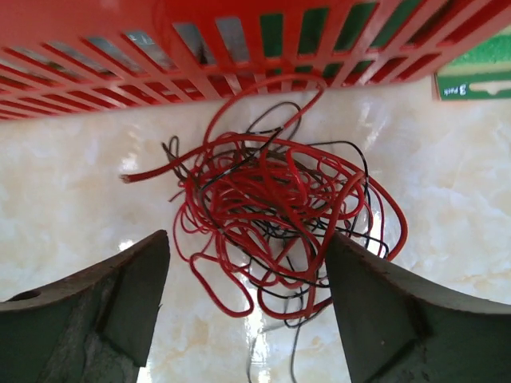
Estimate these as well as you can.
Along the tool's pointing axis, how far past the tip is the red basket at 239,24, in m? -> Around 0.039 meters to go.
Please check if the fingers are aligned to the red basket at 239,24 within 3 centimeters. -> No
